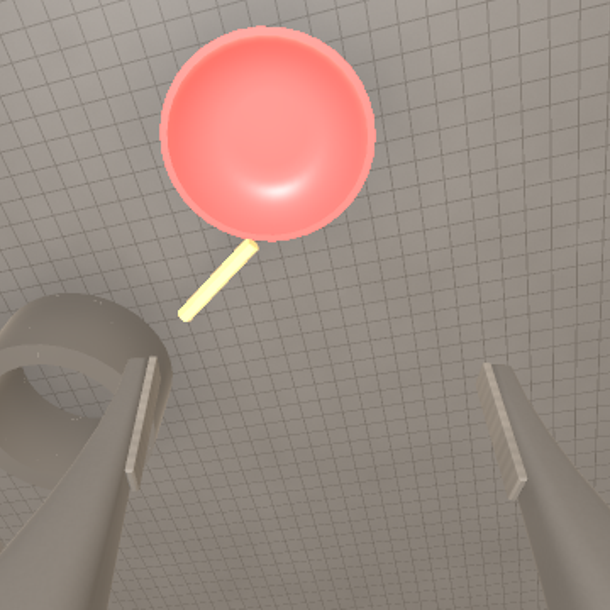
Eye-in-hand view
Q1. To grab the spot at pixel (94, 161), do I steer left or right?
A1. Left

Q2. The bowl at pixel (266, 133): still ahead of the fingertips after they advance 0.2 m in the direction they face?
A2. No

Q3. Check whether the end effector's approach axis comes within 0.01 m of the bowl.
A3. No

